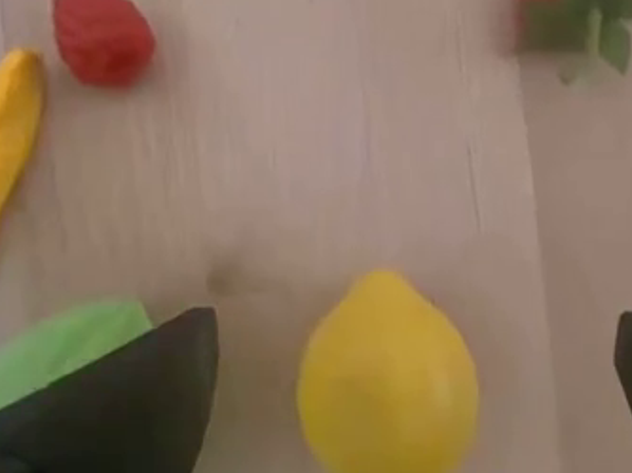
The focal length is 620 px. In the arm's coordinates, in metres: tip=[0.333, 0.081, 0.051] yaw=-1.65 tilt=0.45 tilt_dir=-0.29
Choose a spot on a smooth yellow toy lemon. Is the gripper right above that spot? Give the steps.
Smooth yellow toy lemon: at (390, 390)
Where the gripper would land: (404, 333)
Gap right in the image ≈ -0.003 m
Gap up in the image ≈ -0.011 m
Image right, in the arm's axes = (cos(yaw), sin(yaw)) = (cos(-1.65), sin(-1.65)) = (-0.079, -0.997)
Image up, in the arm's axes = (-sin(yaw), cos(yaw)) = (0.997, -0.079)
Move = gap right * image right + gap up * image up = -0.003 * (-0.079, -0.997) + (-0.011) * (0.997, -0.079) = (-0.011, 0.004) m
Goal = tip + move = (0.333, 0.081) + (-0.011, 0.004) = (0.322, 0.085) m
Length of the move = sqrt((-0.011)^2 + 0.004^2) = 0.012 m
Lined up (within 0.02 m)? 0.012 < 0.02, so yes
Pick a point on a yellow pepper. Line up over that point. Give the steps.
Yellow pepper: at (0, 130)
Where the gripper would land: (404, 333)
Gap right in the image ≈ -0.097 m
Gap up in the image ≈ 0.048 m
Image right, in the arm's axes = (cos(yaw), sin(yaw)) = (cos(-1.65), sin(-1.65)) = (-0.079, -0.997)
Image up, in the arm's axes = (-sin(yaw), cos(yaw)) = (0.997, -0.079)
Move = gap right * image right + gap up * image up = -0.097 * (-0.079, -0.997) + 0.048 * (0.997, -0.079) = (0.056, 0.093) m
Goal = tip + move = (0.333, 0.081) + (0.056, 0.093) = (0.389, 0.174) m
Length of the move = sqrt(0.056^2 + 0.093^2) = 0.109 m
Already lined up (within 0.02 m)? 0.109 >= 0.02, so no
